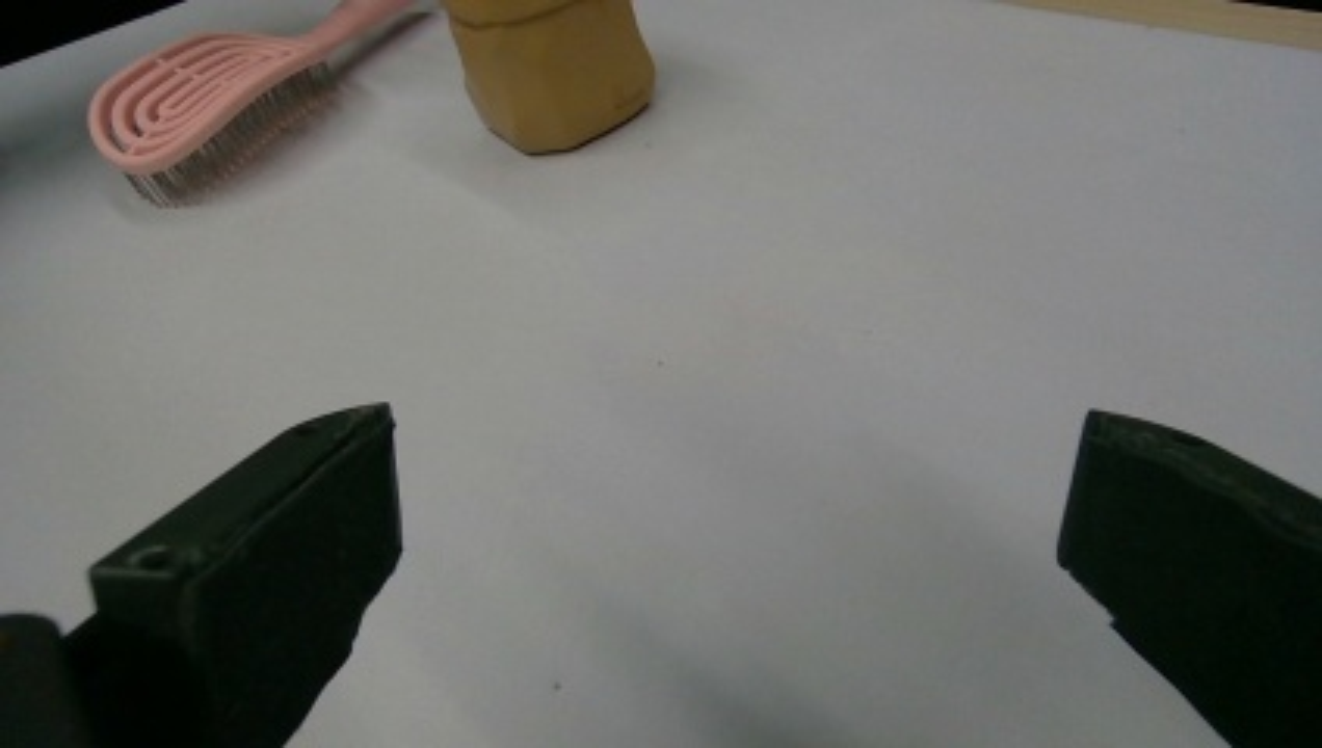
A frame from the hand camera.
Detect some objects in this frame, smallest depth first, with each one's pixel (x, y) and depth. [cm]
1. tan cup: [544, 76]; 27.3 cm
2. pink hair brush: [179, 119]; 30.0 cm

